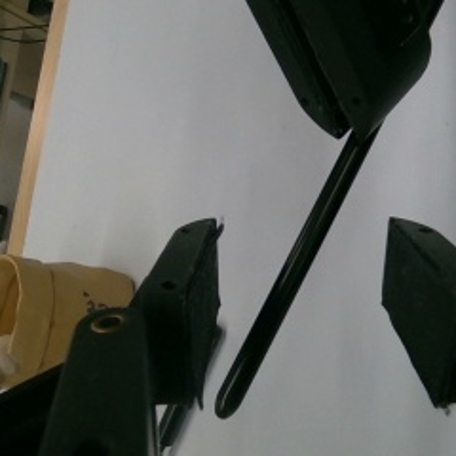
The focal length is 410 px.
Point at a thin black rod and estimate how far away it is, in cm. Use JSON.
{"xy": [259, 341], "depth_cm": 9.5}
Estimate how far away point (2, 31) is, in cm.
137.1
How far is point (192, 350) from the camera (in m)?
0.076
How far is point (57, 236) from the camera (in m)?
0.367
